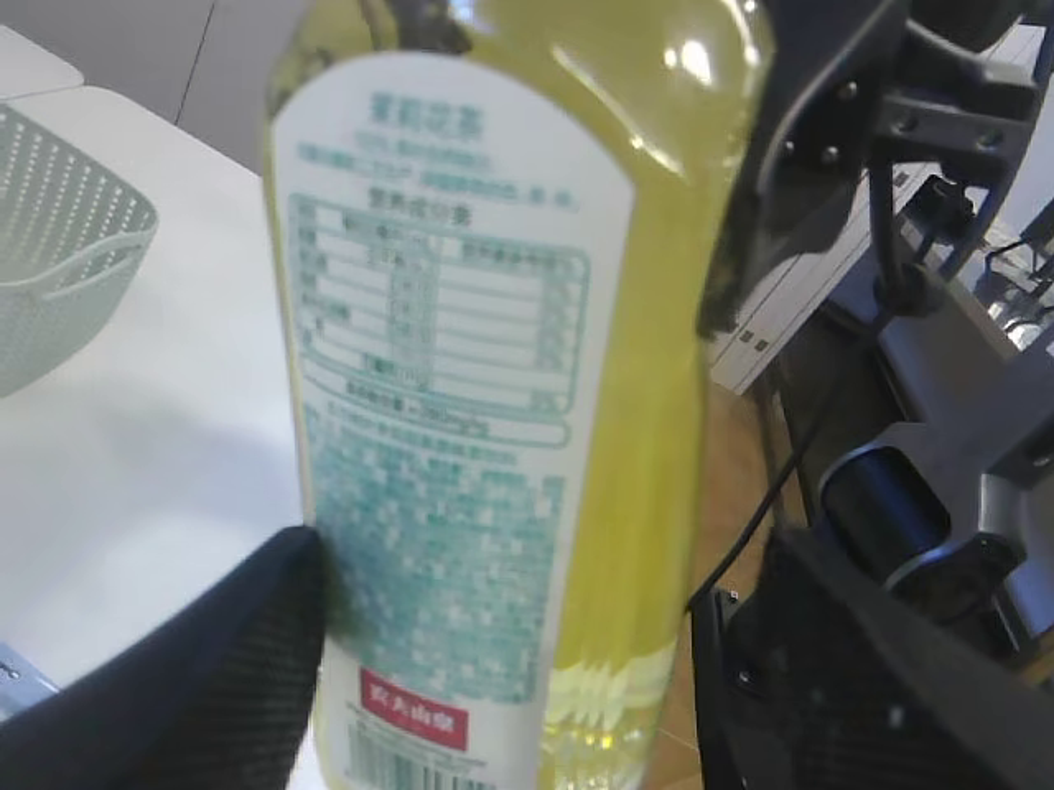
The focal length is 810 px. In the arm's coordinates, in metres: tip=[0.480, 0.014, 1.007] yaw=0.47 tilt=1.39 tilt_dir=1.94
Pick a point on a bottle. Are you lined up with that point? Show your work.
Bottle: pixel (503, 173)
Where the gripper would land, going straight down: (542, 581)
Gap right in the picture ~ -0.036 m
Gap up in the picture ~ -0.004 m
Picture right, in the arm's axes = (cos(yaw), sin(yaw)) = (cos(0.47), sin(0.47)) = (0.892, 0.453)
Picture up, in the arm's axes = (-sin(yaw), cos(yaw)) = (-0.453, 0.892)
Move = gap right * picture right + gap up * picture up = -0.036 * (0.892, 0.453) + (-0.004) * (-0.453, 0.892) = (-0.030, -0.020) m
Target = tip + move = (0.480, 0.014) + (-0.030, -0.020) = (0.450, -0.006) m
Distance to move = sqrt((-0.030)**2 + (-0.020)**2) = 0.036 m
Lined up (within 0.02 m)? 0.036 >= 0.02, so no
